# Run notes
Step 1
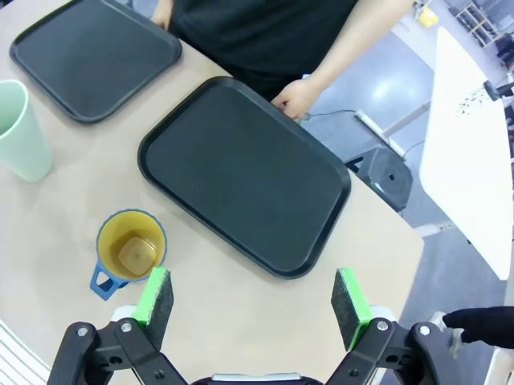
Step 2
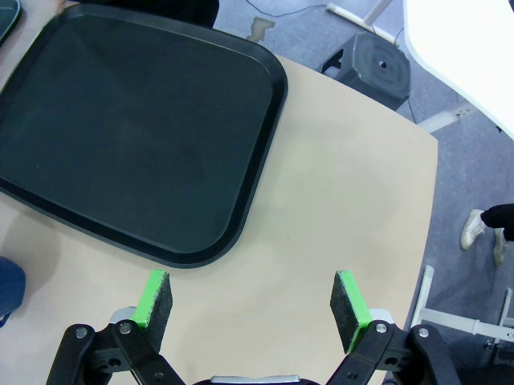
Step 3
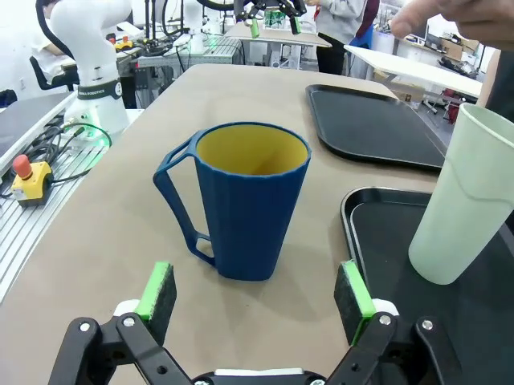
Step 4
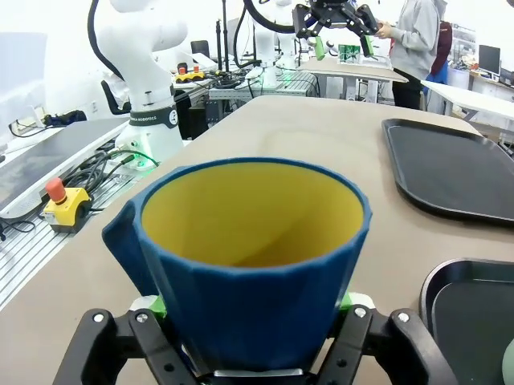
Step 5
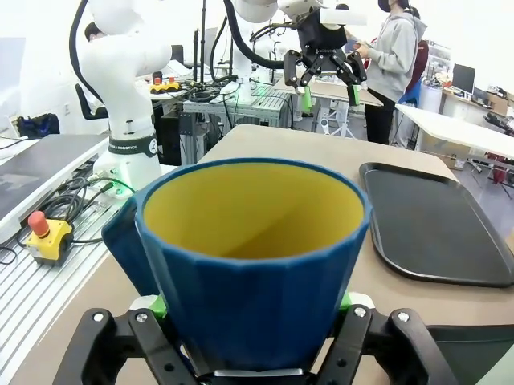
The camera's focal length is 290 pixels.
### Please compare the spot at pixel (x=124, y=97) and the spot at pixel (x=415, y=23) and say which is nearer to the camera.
The spot at pixel (x=124, y=97).

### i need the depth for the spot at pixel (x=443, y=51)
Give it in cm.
338.7 cm.

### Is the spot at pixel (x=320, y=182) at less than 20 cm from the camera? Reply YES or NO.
YES.

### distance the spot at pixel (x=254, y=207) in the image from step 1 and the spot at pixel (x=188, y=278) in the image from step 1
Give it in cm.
15.5 cm.

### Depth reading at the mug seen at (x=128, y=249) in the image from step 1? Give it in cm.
38.2 cm.

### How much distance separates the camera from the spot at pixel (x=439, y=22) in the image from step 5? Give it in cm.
315.6 cm.

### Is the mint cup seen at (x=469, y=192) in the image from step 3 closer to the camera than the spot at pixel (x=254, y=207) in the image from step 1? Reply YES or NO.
YES.

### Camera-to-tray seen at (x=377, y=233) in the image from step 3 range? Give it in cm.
30.2 cm.

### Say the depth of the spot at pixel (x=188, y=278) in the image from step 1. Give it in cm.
40.8 cm.

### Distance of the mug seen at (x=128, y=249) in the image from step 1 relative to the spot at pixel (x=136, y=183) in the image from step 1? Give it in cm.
10.3 cm.

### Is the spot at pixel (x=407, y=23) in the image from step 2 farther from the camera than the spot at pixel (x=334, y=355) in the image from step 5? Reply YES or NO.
YES.

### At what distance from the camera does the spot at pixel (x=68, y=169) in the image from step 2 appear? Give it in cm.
26.4 cm.

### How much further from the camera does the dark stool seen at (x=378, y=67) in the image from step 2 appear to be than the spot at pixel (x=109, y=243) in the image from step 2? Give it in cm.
66.4 cm.

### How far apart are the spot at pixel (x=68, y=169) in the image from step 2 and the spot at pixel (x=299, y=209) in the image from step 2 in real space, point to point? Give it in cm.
25.8 cm.

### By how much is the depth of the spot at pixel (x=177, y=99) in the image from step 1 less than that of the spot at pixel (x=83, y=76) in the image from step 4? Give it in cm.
221.9 cm.

